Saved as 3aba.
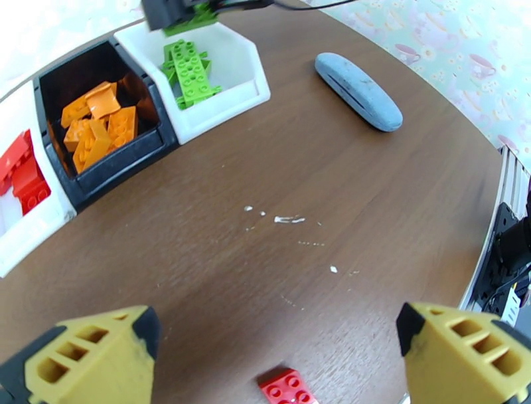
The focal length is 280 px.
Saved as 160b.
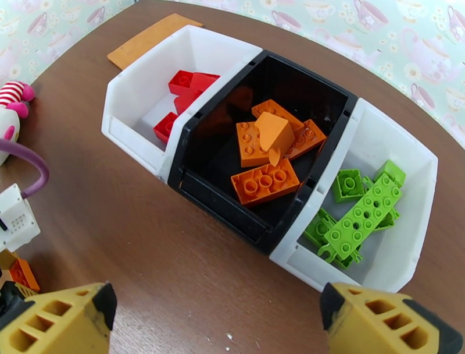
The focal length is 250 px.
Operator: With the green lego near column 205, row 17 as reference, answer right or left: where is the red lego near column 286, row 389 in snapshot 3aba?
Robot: right
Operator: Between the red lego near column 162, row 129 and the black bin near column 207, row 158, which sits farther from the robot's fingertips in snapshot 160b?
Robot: red lego
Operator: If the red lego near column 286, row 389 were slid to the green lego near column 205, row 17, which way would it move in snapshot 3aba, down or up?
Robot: up
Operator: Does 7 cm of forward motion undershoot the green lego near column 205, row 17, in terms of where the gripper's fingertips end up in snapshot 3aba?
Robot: Yep.
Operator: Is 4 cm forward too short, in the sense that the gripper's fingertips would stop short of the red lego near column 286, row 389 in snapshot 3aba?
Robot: Nope.
